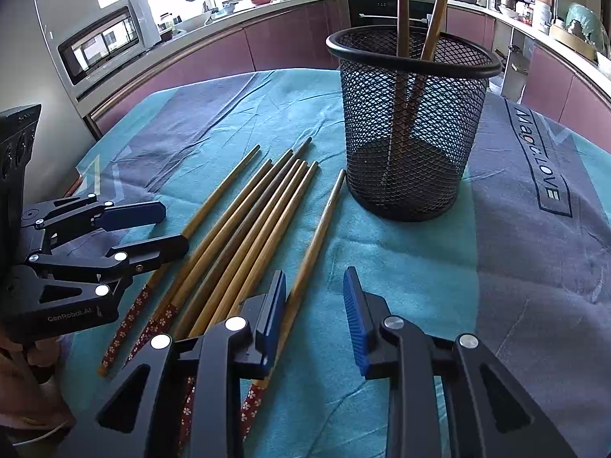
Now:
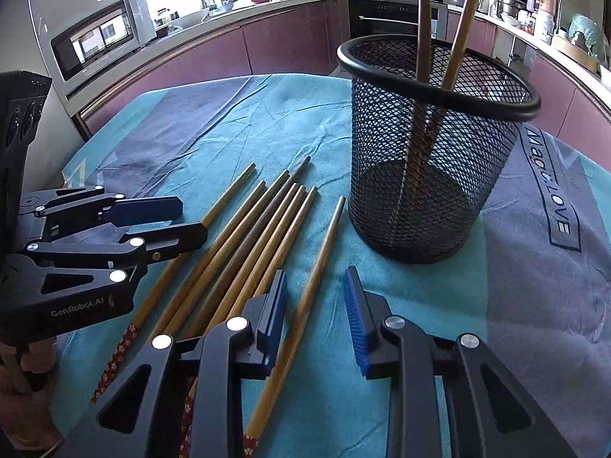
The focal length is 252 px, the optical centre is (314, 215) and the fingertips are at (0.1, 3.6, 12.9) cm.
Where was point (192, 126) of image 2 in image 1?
[202, 119]
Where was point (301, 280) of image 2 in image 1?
[304, 237]
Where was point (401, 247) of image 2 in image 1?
[391, 204]
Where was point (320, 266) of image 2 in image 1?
[322, 230]
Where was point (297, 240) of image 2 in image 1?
[299, 206]
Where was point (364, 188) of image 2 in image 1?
[356, 158]
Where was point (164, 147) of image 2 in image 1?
[177, 137]
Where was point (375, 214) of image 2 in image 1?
[367, 178]
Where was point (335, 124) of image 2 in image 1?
[334, 110]
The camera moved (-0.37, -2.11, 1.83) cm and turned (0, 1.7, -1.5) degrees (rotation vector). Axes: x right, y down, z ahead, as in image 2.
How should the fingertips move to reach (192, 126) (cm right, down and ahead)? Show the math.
Same point in image 1: (202, 119)
Lens distortion: too large to triangulate
Depth by eye ~ 24.7 cm
Right of the camera ~ -13.7 cm
Down from the camera ~ -10.0 cm
Offset = (right, down, depth) - fingertips = (-13.7, -10.0, 24.7) - (0.1, 3.6, 12.9) = (-13.8, -13.6, 11.8) cm
If I closed now, would that point be between the fingertips? no
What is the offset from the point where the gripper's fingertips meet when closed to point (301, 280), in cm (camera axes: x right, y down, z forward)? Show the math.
Same point in image 1: (304, 237)
Lens distortion: small
Without the rotation = (304, 237) rotated by (0, -1.7, 1.5) degrees = (296, 237)
Shift in y = 237 - 280 = -43 px
Pixels from centre = 237 - 215 = 22 px
Depth = (focal length * move down - pixels from centre * move ahead) / shift = (252 * (-2.11) - 22 * 1.83) / (-43) = (-531.72 - 40.26) / (-43) = -571.98 / (-43) = 13.3 cm
Right of the camera = (x - centre x) * depth / focal length = (301 - 314) * 13.3 / 252 = -0.7 cm
Down from the camera = (y - centre y) * depth / focal length = (280 - 215) * 13.3 / 252 = 3.4 cm
Offset = (right, down, depth) - fingertips = (-0.7, 3.4, 13.3) - (0.1, 3.6, 12.9) = (-0.8, -0.2, 0.4) cm
If I closed now, would that point be between the fingertips? yes
